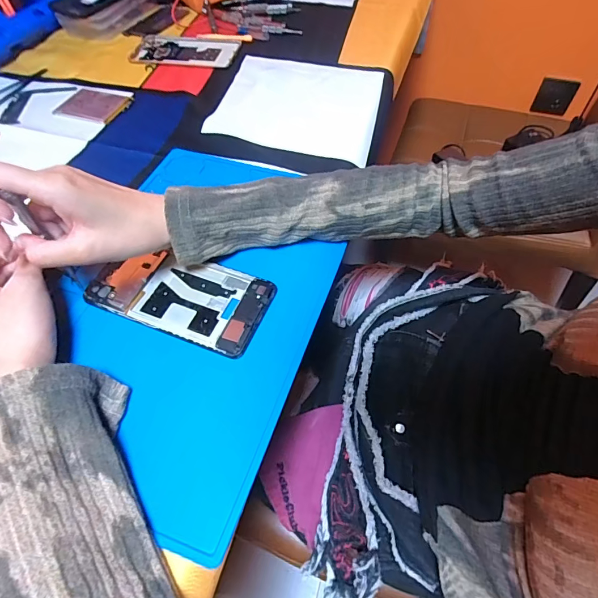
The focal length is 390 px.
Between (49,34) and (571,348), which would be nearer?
(571,348)

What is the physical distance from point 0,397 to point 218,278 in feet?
0.52

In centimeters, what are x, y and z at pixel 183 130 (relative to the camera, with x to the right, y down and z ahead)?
(-13.4, -20.2, 45.9)

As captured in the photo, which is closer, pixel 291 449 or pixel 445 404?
pixel 445 404

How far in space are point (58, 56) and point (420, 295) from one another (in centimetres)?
61.6

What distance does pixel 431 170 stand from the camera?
1.133ft

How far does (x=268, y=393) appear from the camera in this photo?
13.45 inches

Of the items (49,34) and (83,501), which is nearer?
(83,501)

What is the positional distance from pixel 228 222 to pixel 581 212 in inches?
10.60

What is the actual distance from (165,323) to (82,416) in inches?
3.36

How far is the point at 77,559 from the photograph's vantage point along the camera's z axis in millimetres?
226

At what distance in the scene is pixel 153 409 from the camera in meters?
0.31

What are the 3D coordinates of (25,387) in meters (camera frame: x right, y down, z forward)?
(-0.164, 0.051, 0.264)

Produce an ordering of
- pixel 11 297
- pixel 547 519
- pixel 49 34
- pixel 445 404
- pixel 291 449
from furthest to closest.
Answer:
pixel 49 34 > pixel 291 449 > pixel 445 404 > pixel 11 297 > pixel 547 519

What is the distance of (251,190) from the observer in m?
0.32

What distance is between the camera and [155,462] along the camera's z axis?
0.29 m

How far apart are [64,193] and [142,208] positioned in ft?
0.17

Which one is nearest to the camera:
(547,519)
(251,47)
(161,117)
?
(547,519)

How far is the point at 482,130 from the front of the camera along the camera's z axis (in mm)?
876

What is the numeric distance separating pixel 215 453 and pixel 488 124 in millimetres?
940

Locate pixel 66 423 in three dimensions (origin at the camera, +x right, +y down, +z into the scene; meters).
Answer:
(-0.140, 0.074, 0.265)

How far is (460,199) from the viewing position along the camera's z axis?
326 millimetres

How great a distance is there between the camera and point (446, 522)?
0.33m
